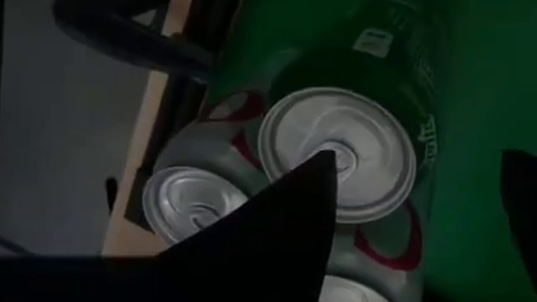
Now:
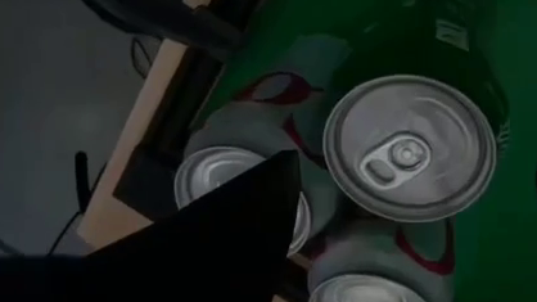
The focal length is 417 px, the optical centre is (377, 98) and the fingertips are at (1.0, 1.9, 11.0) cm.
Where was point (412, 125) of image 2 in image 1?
[335, 133]
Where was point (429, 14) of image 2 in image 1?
[363, 23]
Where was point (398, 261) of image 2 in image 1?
[358, 261]
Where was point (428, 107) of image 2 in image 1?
[347, 115]
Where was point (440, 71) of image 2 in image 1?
[353, 80]
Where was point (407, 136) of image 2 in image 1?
[333, 144]
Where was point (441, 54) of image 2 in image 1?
[356, 64]
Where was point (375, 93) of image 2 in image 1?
[298, 105]
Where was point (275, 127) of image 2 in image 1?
[225, 144]
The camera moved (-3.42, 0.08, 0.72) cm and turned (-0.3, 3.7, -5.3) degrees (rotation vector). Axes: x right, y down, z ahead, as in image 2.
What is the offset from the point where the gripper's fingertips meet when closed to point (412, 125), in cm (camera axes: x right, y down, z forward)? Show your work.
Match in image 1: (335, 133)
Lens distortion: small
With the camera's turn undone = (335, 133) rotated by (0.3, -3.7, 5.3) degrees = (305, 126)
Disparity in x = 305 - 412 = -107 px
Pixels from centre = 305 - 377 = -72 px
Depth = (focal length * move right - pixels from centre * move ahead) / disparity = (417 * (-3.42) - (-72) * 0.72) / (-107) = (-1426.14 - (-51.84)) / (-107) = -1374.3 / (-107) = 12.8 cm
Right of the camera = (x - centre x) * depth / focal length = (412 - 377) * 12.8 / 417 = 1.1 cm
Down from the camera = (y - centre y) * depth / focal length = (125 - 98) * 12.8 / 417 = 0.8 cm
From the fingertips = (right, down, depth) - fingertips = (1.1, 0.8, 12.8) - (1.0, 1.9, 11.0) = (0.1, -1.1, 1.8) cm
Between the fingers? no
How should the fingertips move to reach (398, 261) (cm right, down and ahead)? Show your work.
Match in image 1: (358, 261)
Lens distortion: small
With the camera's turn undone = (358, 261) rotated by (0.3, -3.7, 5.3) degrees = (316, 256)
Disparity in x = 316 - 398 = -82 px
Pixels from centre = 316 - 377 = -61 px
Depth = (focal length * move right - pixels from centre * move ahead) / disparity = (417 * (-3.42) - (-61) * 0.72) / (-82) = (-1426.14 - (-43.92)) / (-82) = -1382.22 / (-82) = 16.9 cm
Right of the camera = (x - centre x) * depth / focal length = (398 - 377) * 16.9 / 417 = 0.9 cm
Down from the camera = (y - centre y) * depth / focal length = (261 - 98) * 16.9 / 417 = 6.6 cm
From the fingertips = (right, down, depth) - fingertips = (0.9, 6.6, 16.9) - (1.0, 1.9, 11.0) = (-0.1, 4.7, 5.9) cm
Between the fingers? no
